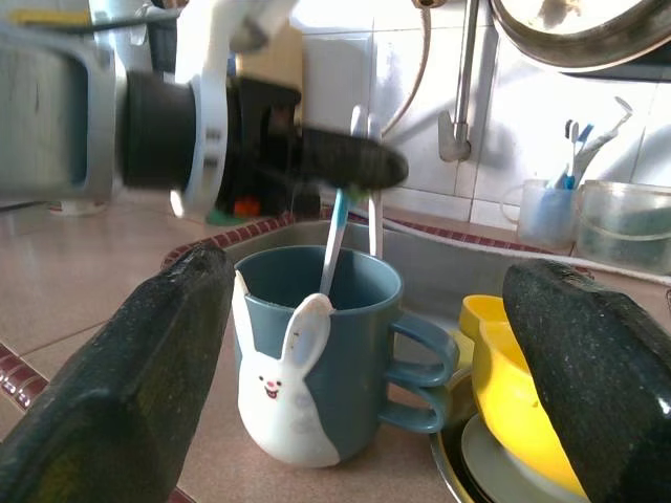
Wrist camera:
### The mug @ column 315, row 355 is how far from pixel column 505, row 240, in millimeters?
472 mm

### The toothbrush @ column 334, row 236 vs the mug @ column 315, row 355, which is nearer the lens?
the mug

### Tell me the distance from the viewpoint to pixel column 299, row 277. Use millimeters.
248 mm

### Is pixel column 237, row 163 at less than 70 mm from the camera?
no

